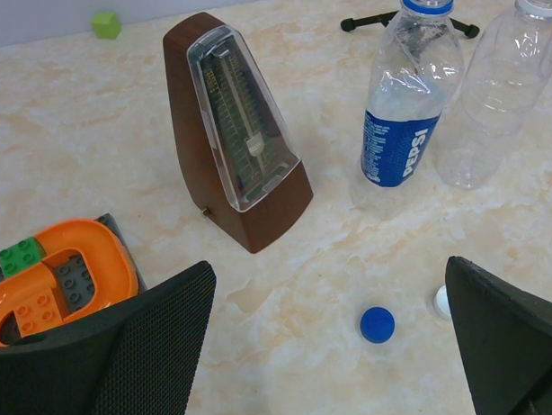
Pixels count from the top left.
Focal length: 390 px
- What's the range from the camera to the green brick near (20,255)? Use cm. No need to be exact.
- Close to 35 cm.
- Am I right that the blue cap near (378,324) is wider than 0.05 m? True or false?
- false
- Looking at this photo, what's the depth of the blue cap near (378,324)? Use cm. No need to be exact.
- I'd estimate 34 cm.
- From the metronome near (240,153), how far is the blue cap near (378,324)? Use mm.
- Roughly 185 mm in a straight line.
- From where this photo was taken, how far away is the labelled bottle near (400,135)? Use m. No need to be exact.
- Approximately 0.29 m.
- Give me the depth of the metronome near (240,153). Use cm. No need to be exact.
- Roughly 30 cm from the viewpoint.
